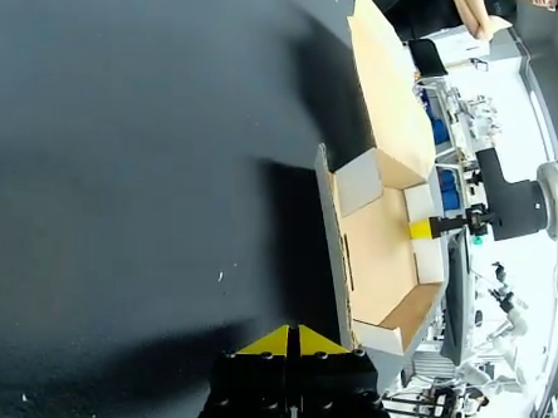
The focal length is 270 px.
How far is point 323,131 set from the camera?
0.650ft

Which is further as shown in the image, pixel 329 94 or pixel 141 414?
pixel 329 94

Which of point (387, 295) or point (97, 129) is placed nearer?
point (97, 129)

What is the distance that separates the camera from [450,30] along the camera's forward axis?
2.58 m

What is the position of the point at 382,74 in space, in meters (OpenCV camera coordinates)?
(0.082, -0.111, 0.184)

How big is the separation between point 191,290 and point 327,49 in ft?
0.86

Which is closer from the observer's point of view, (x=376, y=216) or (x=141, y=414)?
(x=141, y=414)

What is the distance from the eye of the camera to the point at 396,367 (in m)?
0.25

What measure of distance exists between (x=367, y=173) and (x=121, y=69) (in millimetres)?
150

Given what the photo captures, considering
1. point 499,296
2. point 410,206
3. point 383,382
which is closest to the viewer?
point 383,382

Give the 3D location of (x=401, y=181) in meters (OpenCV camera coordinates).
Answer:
(0.138, -0.033, 0.277)

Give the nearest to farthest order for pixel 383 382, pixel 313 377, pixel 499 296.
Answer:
pixel 313 377, pixel 383 382, pixel 499 296

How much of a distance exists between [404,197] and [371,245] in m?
0.14

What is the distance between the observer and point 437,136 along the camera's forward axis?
3.75 m

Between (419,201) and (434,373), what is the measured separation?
1.93 metres

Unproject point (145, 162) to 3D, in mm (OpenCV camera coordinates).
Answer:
(-53, -19, 94)

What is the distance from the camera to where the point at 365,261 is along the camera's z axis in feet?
0.69

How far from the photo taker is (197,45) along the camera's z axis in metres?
0.12

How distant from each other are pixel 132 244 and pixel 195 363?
0.05 metres

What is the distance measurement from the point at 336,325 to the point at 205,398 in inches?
4.16

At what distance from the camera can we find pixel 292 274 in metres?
0.14

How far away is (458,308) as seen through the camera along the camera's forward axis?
106.4 cm

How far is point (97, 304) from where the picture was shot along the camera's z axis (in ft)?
0.23
